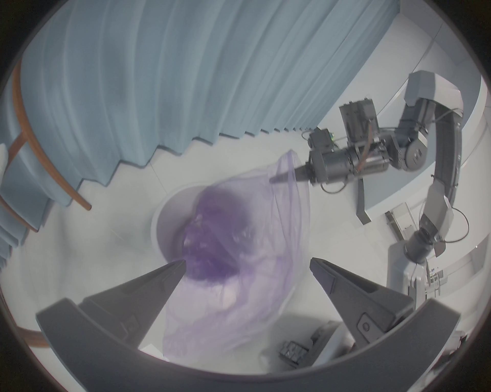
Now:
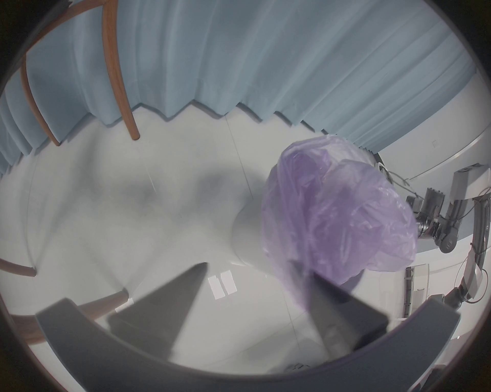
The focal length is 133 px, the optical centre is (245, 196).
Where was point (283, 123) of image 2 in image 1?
[204, 145]
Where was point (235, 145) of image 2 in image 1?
[162, 185]
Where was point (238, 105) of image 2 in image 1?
[158, 147]
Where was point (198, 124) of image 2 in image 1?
[129, 179]
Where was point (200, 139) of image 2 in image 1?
[134, 191]
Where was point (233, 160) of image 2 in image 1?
[163, 198]
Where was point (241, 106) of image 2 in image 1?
[161, 147]
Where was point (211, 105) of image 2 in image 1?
[133, 160]
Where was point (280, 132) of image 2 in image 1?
[200, 155]
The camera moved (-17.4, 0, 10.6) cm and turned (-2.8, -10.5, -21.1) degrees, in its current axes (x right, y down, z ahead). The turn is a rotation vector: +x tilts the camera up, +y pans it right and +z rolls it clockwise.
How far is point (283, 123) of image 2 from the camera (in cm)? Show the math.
Same point in image 1: (204, 145)
Lens distortion: too large to triangulate
Depth ~ 60.8 cm
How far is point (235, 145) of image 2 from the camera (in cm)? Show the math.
Same point in image 1: (162, 185)
Lens distortion: too large to triangulate
Depth ~ 43.7 cm
